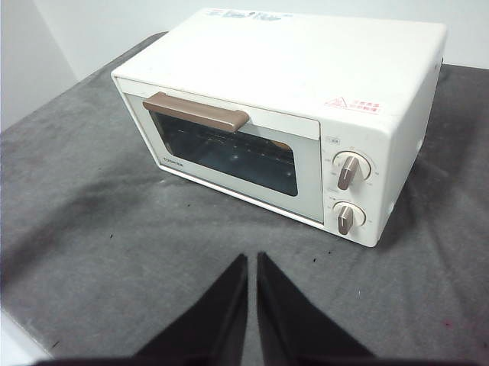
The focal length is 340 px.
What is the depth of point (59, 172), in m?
0.654
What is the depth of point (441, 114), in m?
0.585
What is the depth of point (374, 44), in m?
0.380
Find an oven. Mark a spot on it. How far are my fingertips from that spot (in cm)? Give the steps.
Where the fingertips would meet: at (253, 264), depth ≈ 12.3 cm
Oven: at (290, 100), depth ≈ 33.5 cm
Ahead = object depth − fingertip depth = 33.5 − 12.3 = 21.2 cm
Right of the fingertips ≈ 3.8 cm
Down from the fingertips ≈ -10.9 cm
Total distance = √(ahead² + right² + down²) = √(21.2² + 3.8² + (-10.9)²) = 24.1 cm
